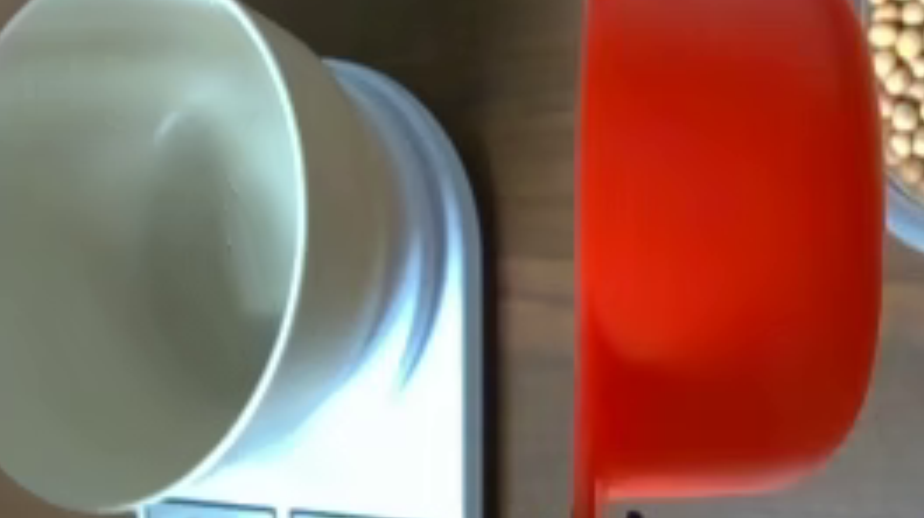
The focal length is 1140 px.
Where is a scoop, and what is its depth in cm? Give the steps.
Location: (733, 166)
Endpoints: (580, 266), (881, 272)
Size in pixels = sqrt((881 - 580)^2 + (272 - 266)^2) = 301 px
True size ≈ 2.7 cm
Distance from the camera = focal length * true size / size in pixels = 1140 * 2.7 / 301 = 10.2 cm
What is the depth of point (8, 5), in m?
0.537
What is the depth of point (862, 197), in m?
0.101
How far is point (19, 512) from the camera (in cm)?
50.4
